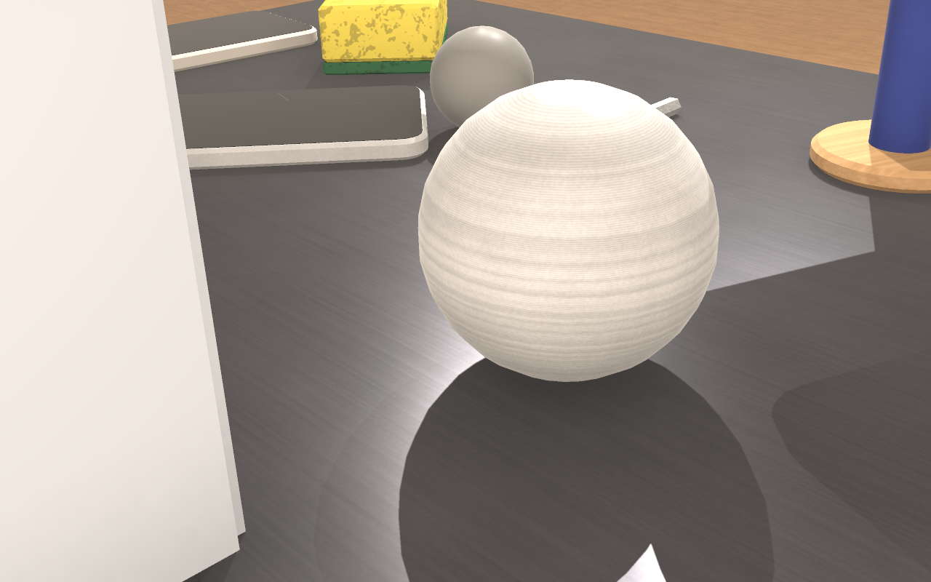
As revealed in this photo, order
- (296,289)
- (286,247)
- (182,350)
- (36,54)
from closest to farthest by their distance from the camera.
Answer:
(36,54), (182,350), (296,289), (286,247)

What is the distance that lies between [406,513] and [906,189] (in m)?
0.23

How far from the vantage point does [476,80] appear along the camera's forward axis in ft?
1.29

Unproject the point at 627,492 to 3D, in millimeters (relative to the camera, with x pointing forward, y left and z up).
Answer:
(211, -33, -41)

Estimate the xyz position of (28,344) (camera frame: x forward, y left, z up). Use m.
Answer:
(0.148, 0.062, -0.008)

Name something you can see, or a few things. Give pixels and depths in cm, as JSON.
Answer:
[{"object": "ball", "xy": [568, 230], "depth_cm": 20.8}]

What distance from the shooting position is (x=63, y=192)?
0.473 feet

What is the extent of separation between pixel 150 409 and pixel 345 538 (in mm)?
53

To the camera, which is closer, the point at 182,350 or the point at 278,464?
the point at 182,350

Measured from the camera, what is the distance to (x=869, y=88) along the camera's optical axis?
18.10 inches

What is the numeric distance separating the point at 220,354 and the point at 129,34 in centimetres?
13.3

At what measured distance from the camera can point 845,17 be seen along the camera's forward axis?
11.986 feet

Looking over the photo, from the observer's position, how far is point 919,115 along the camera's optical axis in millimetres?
355

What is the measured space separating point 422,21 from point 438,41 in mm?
13

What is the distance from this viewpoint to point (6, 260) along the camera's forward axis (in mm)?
142

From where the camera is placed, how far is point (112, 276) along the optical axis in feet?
0.50

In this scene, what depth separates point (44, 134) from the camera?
14.0 centimetres

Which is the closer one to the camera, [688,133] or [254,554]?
[254,554]
